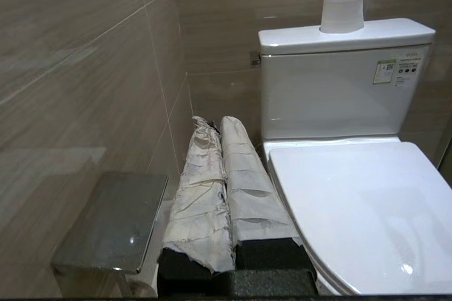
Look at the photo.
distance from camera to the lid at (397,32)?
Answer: 0.737 m
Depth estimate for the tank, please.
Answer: 0.795 m
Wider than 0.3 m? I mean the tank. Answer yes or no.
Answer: yes
